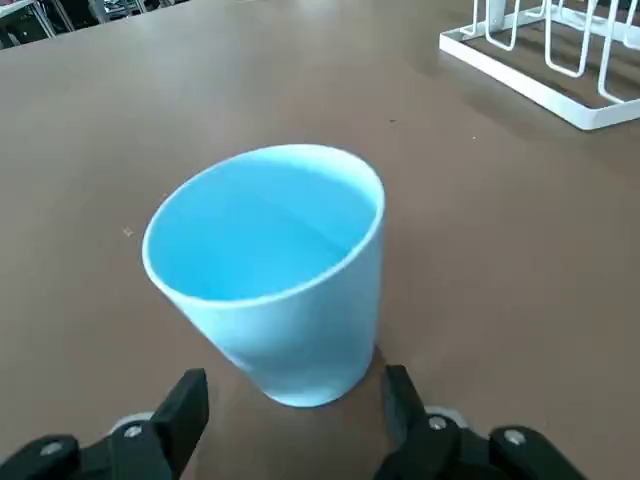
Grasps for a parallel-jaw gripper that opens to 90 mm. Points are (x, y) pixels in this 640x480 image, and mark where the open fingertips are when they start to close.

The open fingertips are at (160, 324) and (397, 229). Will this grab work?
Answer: Yes

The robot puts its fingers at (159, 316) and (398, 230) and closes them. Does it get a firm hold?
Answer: Yes

